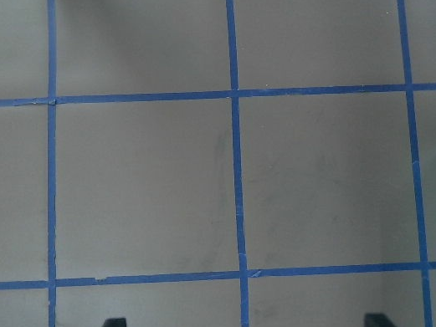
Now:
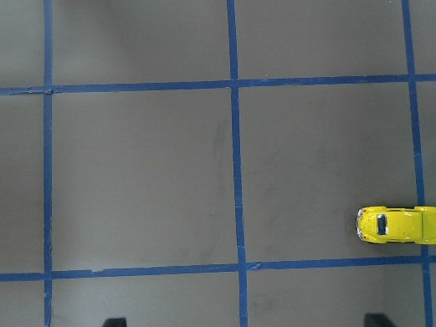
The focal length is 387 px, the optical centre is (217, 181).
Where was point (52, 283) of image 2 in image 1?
[56, 291]
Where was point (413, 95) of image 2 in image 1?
[411, 104]
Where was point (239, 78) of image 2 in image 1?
[239, 88]
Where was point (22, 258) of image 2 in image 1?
[26, 266]
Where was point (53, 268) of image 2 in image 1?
[58, 276]
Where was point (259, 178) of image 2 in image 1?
[260, 186]
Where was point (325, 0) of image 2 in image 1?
[324, 11]
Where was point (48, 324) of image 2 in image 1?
out of view
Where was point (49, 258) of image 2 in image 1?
[54, 266]
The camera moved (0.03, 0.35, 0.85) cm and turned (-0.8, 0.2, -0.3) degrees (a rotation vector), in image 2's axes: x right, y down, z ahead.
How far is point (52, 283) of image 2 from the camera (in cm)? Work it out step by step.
In image 1: (56, 291)
Lens distortion: small
Corrected for the turn = (56, 291) rotated by (0.8, -0.2, 0.3) degrees = (54, 284)
Parallax in x = 54 - 52 = 2 px, too small to triangulate
Depth by eye ≈ 49.1 cm
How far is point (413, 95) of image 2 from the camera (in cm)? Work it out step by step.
In image 1: (411, 104)
Lens distortion: small
Corrected for the turn = (411, 104) rotated by (0.8, -0.2, 0.3) degrees = (410, 100)
Parallax in y = 100 - 95 = 5 px, too small to triangulate
Depth by eye ≈ 51.7 cm
